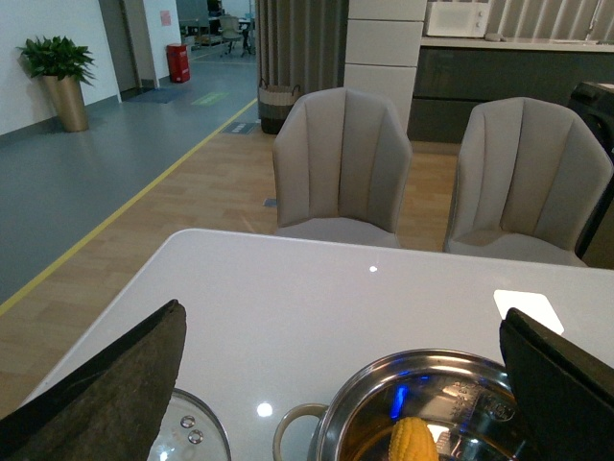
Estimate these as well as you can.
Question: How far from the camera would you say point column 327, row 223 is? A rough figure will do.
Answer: 149 centimetres

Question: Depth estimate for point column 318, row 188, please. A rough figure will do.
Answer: 141 centimetres

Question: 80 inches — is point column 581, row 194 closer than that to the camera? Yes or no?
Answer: yes

